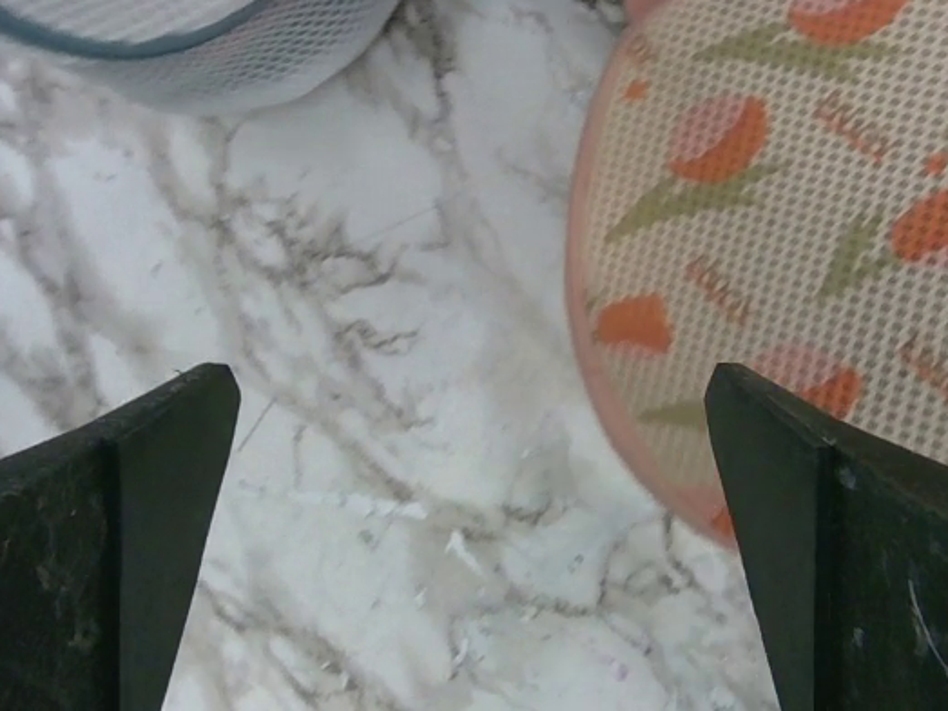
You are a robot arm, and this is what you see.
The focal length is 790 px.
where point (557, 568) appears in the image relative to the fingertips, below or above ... below
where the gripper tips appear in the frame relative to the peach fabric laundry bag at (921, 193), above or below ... below
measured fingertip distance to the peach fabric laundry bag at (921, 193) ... 12.0 cm
